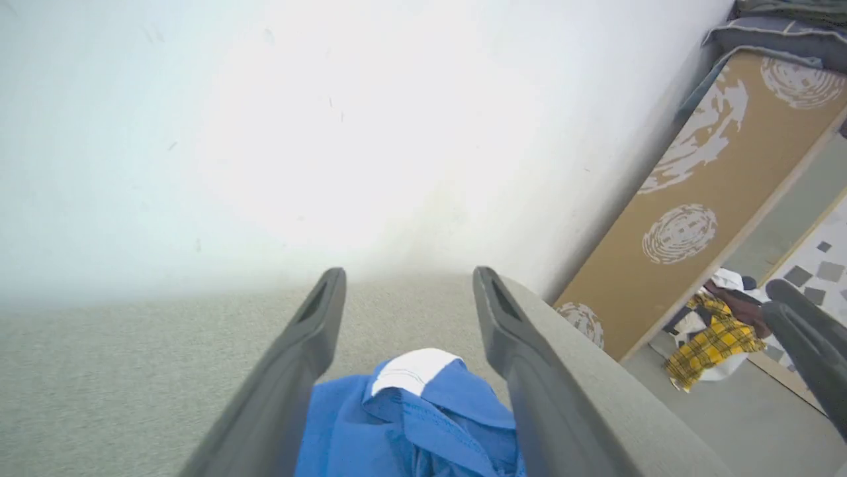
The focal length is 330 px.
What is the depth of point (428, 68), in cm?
44.3
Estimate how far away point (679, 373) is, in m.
1.238
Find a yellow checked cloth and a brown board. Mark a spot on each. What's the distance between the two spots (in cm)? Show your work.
Yellow checked cloth: at (714, 338), depth ≈ 114.1 cm
Brown board: at (695, 199), depth ≈ 82.6 cm
Difference in the image plane ≈ 58.8 cm
Depth difference = 114.1 − 82.6 = 31.5 cm
Distance = √(difference in the image plane² + depth difference²) = √(58.8² + 31.5²) = 66.7 cm
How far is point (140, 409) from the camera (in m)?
0.224
